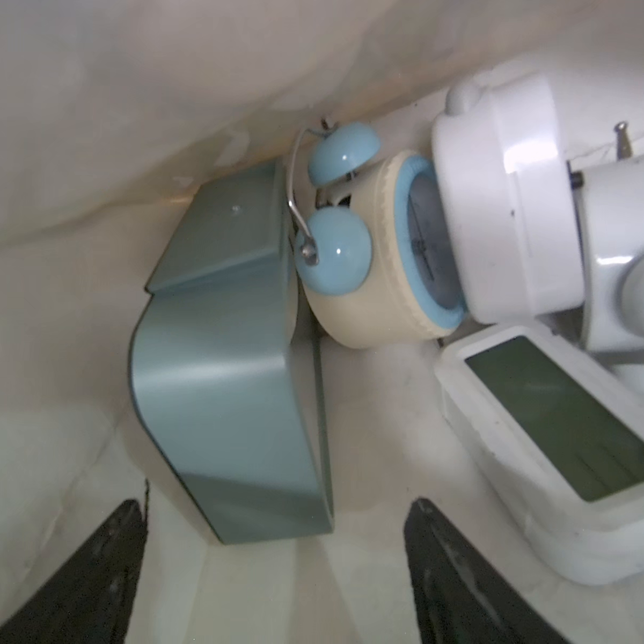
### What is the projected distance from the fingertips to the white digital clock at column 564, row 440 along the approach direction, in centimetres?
3.0 cm

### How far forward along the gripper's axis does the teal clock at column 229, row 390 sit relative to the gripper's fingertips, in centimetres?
1.2 cm

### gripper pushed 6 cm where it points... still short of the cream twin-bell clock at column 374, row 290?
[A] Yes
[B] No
[A] Yes

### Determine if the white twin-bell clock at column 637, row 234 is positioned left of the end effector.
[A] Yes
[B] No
[B] No

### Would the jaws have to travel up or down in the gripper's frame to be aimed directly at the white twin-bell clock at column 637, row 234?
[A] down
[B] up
[B] up

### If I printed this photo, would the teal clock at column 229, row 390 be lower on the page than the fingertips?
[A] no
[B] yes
[A] no

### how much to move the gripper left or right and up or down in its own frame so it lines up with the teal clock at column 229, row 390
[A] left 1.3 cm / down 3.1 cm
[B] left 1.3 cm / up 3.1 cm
[B] left 1.3 cm / up 3.1 cm

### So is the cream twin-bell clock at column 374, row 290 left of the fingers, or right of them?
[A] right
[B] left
[A] right

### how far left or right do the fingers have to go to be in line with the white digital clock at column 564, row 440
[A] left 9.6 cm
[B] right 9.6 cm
[B] right 9.6 cm

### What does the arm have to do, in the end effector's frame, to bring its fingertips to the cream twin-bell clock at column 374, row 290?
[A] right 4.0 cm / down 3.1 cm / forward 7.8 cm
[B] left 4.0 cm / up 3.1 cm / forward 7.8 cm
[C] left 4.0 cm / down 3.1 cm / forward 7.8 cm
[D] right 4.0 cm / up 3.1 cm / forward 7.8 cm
[D] right 4.0 cm / up 3.1 cm / forward 7.8 cm

